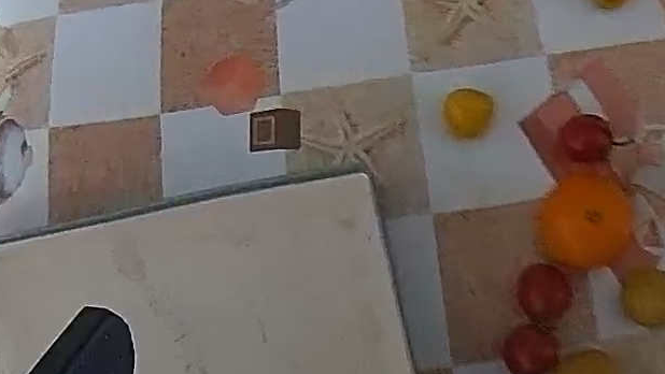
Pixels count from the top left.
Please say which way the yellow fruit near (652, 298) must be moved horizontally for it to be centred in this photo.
left
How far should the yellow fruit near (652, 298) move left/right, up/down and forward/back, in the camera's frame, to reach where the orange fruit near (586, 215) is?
2.9 cm to the left; 3.4 cm up; 0.3 cm forward
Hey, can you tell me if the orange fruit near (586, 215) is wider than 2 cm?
yes
